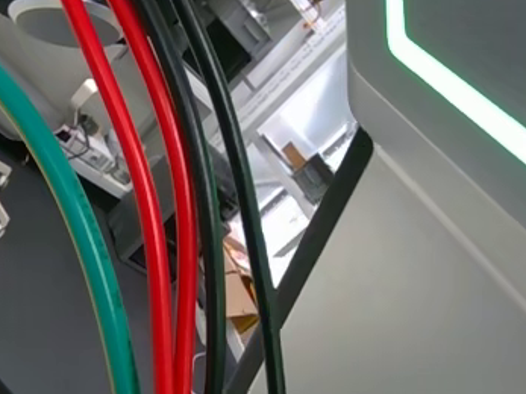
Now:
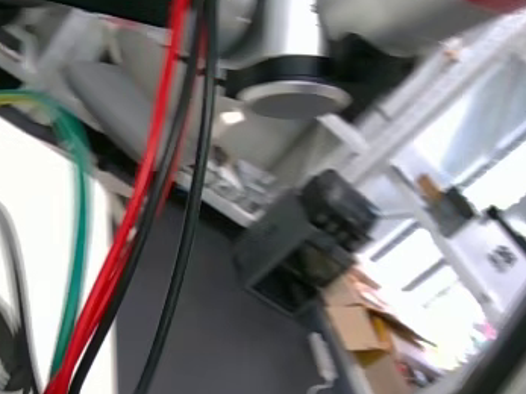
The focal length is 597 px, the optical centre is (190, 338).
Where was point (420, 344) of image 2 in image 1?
hidden
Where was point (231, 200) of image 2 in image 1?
[103, 171]
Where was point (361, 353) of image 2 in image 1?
[238, 319]
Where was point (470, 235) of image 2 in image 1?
hidden
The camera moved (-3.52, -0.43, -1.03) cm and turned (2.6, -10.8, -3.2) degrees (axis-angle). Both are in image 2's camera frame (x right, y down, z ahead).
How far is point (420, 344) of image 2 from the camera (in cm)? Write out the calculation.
Match in image 1: hidden, so can't triangulate
Estimated depth ~ 278.0 cm
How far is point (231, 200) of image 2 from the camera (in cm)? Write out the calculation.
Match in image 1: (103, 171)
Lens distortion: small
Corrected for the turn = (103, 171) rotated by (-2.6, 10.8, 3.2) degrees = (225, 200)
Shift in x = 225 - 231 = -6 px, too small to triangulate
Estimated depth ~ 297.1 cm
